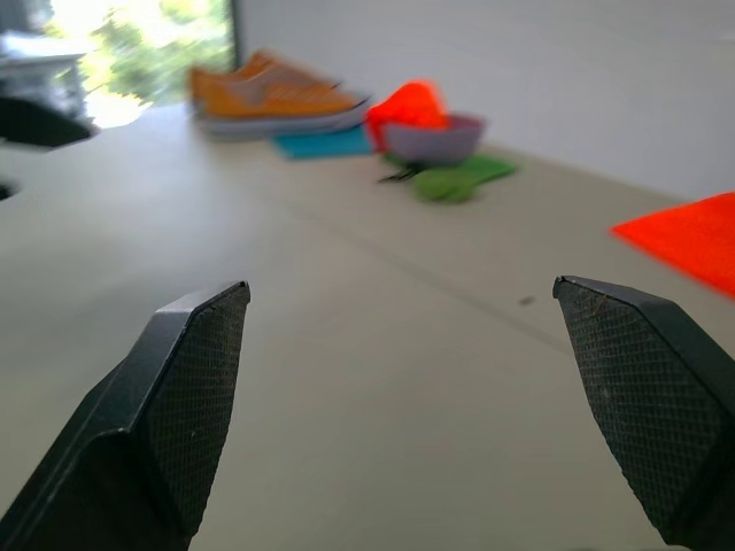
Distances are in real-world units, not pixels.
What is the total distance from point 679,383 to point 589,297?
0.087 feet

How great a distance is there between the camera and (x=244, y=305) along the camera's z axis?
0.098 meters

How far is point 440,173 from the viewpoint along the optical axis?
0.508 metres

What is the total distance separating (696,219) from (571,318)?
484mm

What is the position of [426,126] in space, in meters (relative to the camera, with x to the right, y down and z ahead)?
(0.079, -0.184, 0.564)

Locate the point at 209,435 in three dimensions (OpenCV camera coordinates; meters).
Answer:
(-0.025, 0.026, 0.075)

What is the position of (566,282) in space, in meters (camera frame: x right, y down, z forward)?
(0.045, 0.002, 0.099)

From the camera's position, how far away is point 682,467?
2.48 inches

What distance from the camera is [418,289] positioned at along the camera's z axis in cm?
34.1

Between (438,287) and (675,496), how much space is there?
28.1cm

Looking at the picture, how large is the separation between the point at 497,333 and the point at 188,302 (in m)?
0.253

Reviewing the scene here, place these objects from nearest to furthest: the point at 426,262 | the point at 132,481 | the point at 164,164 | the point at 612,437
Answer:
the point at 132,481 < the point at 612,437 < the point at 426,262 < the point at 164,164

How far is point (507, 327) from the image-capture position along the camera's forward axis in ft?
1.005

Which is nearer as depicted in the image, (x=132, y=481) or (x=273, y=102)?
(x=132, y=481)

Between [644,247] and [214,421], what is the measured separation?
45.2 centimetres

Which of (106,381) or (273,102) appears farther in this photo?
(273,102)

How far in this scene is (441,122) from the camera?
1.895 ft

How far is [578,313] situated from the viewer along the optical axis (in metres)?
0.093

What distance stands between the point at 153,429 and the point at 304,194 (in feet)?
1.454

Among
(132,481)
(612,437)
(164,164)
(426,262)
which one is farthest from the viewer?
(164,164)

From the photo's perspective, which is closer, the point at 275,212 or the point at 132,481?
the point at 132,481

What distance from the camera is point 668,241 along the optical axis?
42.9 cm

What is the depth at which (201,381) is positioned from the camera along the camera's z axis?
7.3 cm
